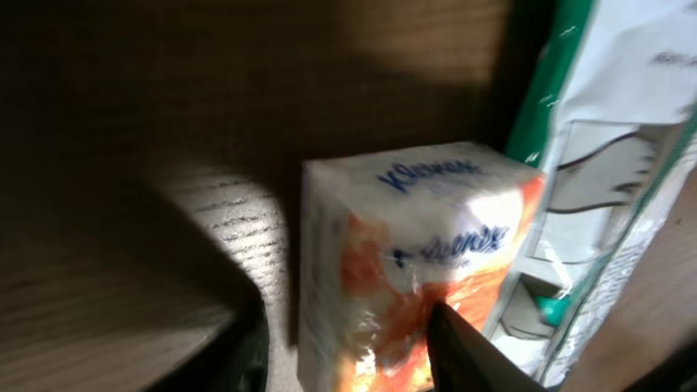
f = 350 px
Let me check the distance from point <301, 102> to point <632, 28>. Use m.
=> 0.071 m
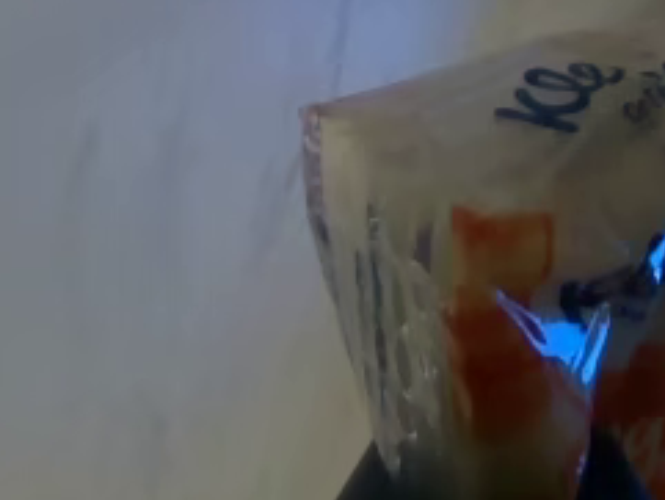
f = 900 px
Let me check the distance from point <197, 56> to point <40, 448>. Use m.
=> 0.091 m
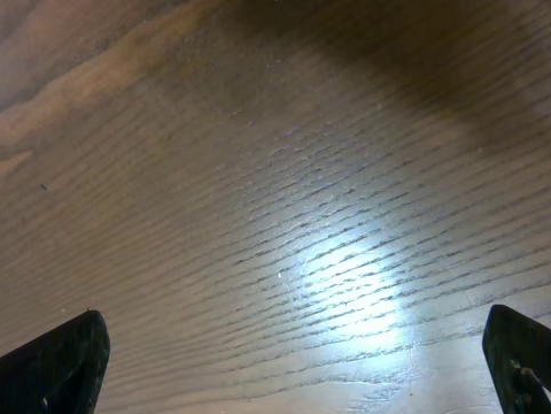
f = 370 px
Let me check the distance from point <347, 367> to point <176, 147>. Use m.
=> 0.132 m
